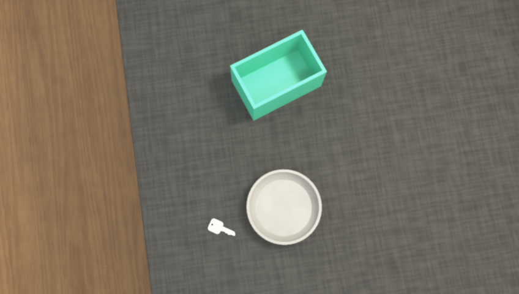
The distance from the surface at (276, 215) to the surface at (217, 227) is 10.3 cm.
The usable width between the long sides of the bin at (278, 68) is 7.4 cm.
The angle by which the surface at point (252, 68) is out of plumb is 1 degree.
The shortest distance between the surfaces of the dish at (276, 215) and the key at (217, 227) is 3.5 cm.
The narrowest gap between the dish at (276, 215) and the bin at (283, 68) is 10.0 cm.
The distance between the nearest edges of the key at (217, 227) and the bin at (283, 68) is 18.5 cm.
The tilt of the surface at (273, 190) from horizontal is 0 degrees.
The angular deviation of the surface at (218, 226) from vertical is 89 degrees.
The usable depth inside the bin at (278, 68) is 7.3 cm.
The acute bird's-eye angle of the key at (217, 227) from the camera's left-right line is 24 degrees.
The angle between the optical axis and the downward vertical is 12 degrees.
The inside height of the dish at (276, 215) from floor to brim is 1.8 cm.
